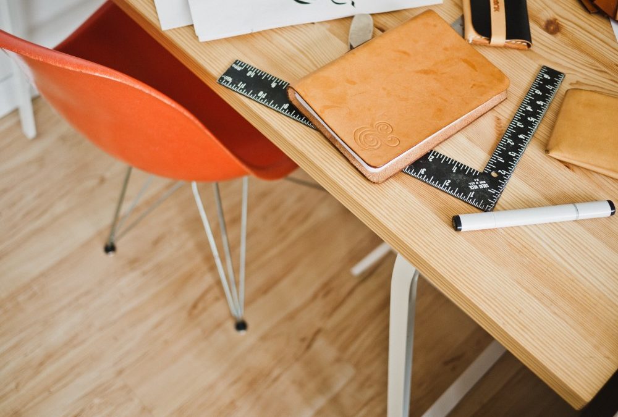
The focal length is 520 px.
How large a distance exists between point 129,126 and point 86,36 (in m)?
0.42

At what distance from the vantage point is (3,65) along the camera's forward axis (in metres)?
1.51

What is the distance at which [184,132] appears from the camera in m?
0.84

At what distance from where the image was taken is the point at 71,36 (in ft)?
3.59

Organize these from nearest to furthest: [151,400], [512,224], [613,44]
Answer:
[512,224]
[613,44]
[151,400]

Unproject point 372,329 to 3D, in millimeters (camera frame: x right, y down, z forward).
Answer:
(167, 316, 1354)

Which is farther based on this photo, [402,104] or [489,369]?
[489,369]

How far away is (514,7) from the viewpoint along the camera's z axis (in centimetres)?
86

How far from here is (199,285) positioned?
139 centimetres

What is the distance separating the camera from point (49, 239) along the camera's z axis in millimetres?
1418

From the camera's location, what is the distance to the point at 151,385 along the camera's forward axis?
1.25 metres

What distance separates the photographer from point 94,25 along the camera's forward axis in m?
1.13

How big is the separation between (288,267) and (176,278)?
0.30m

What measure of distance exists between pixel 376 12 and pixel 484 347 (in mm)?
909

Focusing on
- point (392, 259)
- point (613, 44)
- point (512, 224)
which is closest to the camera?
point (512, 224)

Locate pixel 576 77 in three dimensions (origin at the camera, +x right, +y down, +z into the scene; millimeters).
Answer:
(424, -208, 822)

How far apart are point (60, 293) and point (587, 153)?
124cm

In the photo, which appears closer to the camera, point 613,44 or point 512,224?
point 512,224

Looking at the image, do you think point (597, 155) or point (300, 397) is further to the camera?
point (300, 397)

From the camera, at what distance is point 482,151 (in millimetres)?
743

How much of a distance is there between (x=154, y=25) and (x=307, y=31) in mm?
246

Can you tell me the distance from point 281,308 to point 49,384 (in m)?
0.58

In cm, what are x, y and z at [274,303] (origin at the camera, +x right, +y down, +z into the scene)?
(-9, 25, 138)
